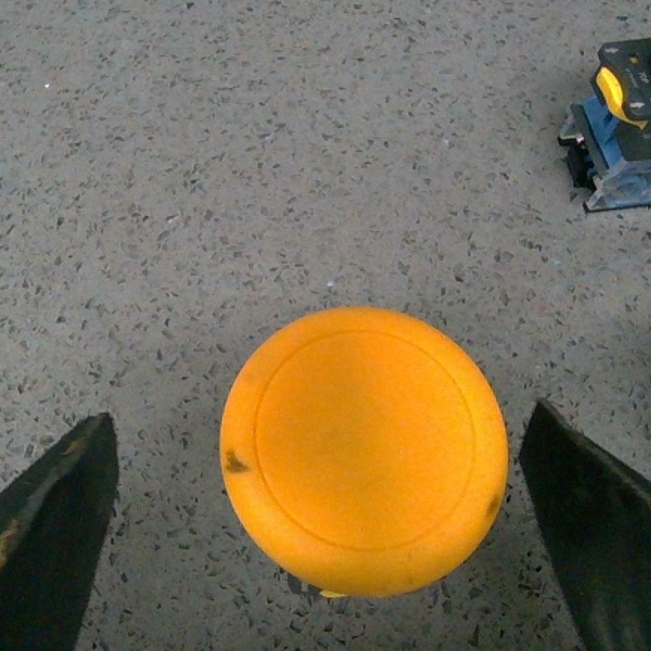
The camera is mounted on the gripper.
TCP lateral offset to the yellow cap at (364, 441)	right: 5 mm
